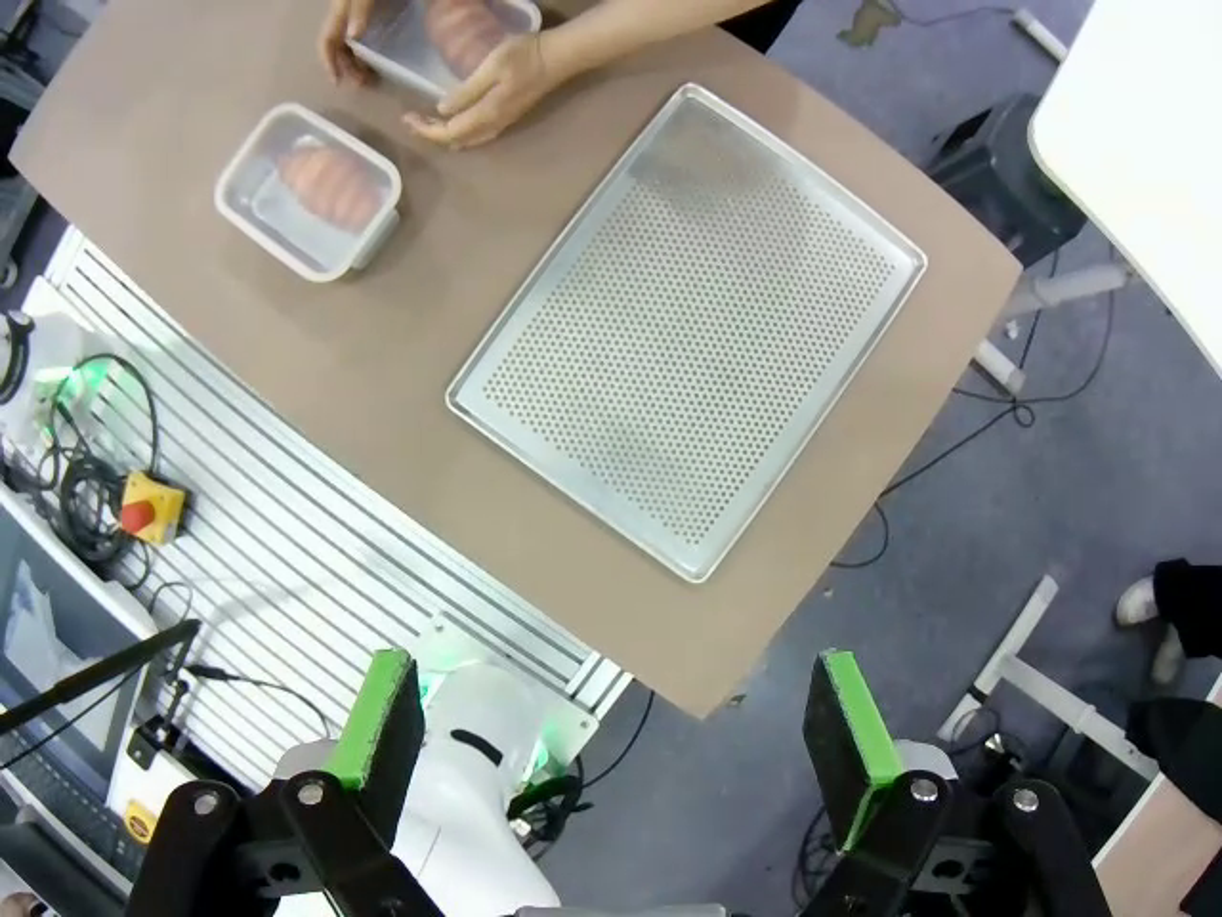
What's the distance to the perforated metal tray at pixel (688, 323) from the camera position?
64.7 centimeters
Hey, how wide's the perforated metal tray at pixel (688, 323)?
30.9 centimeters
